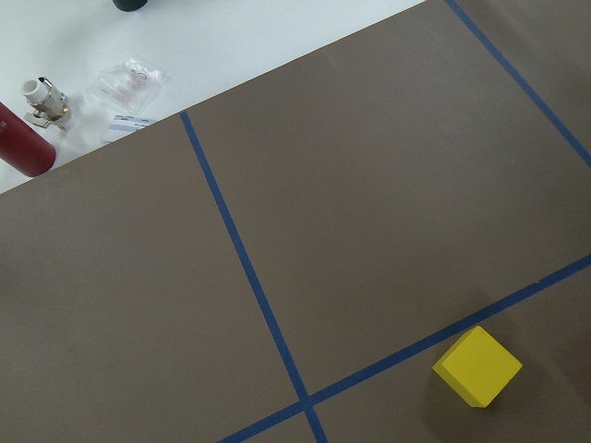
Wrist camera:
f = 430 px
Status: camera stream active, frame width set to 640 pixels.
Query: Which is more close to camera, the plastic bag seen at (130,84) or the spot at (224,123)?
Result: The spot at (224,123)
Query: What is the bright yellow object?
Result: A block
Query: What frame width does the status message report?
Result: The frame width is 640 pixels.
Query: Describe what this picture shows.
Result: A yellow block sits on a brown surface marked with blue lines, with a red cylinder, a metal fitting and a small clear plastic bag on the white area behind it.
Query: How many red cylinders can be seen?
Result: One
